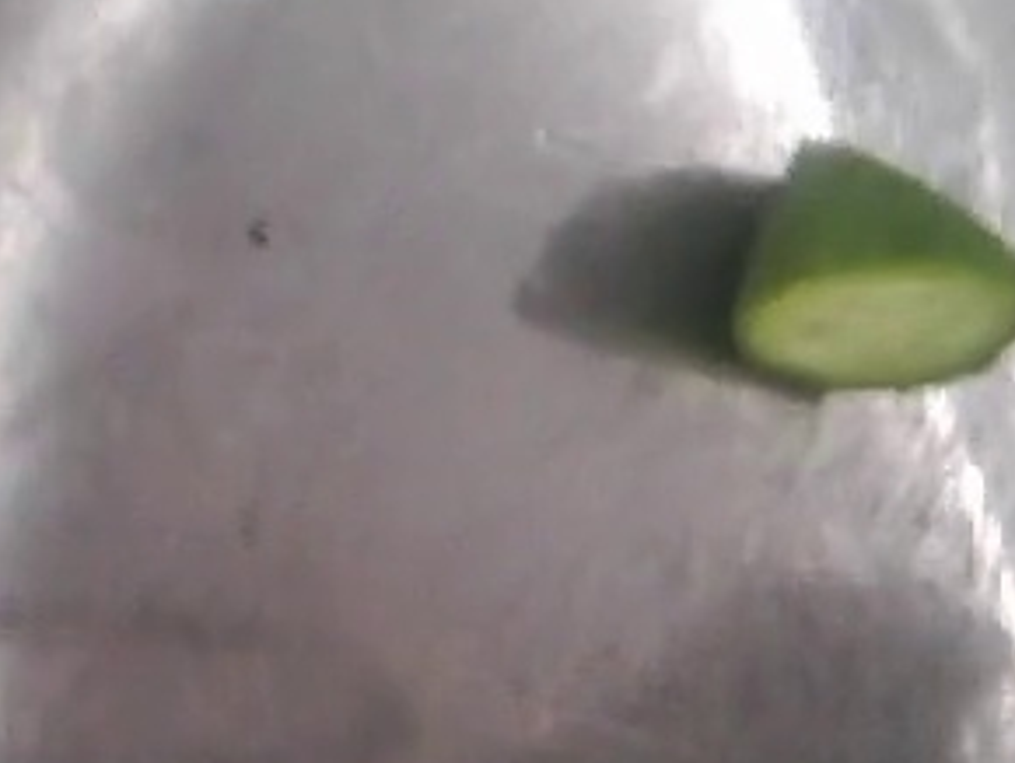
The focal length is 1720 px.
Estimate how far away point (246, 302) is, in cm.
12.2
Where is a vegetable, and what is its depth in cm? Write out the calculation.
Location: (876, 285)
Edge pixels: (754, 238), (1014, 342)
Size in the image = √((1014 - 754)² + (342 - 238)²) = 280 px
True size ≈ 2.1 cm
Depth = focal length × true size / size in the image = 1720 × 2.1 / 280 = 12.9 cm
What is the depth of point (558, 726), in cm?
13.4
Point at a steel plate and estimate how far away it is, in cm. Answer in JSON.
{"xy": [183, 470], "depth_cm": 12.0}
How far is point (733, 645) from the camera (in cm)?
14.3
